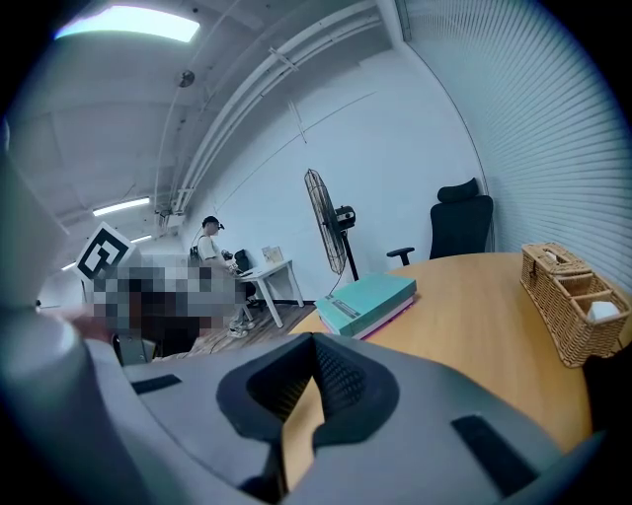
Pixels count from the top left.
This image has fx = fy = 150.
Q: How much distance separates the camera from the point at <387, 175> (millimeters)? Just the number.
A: 1143
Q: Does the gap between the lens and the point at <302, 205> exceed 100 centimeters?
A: yes
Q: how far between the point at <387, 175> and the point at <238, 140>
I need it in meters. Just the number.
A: 2.323
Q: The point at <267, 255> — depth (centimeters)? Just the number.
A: 221.6
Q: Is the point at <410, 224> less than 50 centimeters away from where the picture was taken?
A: no
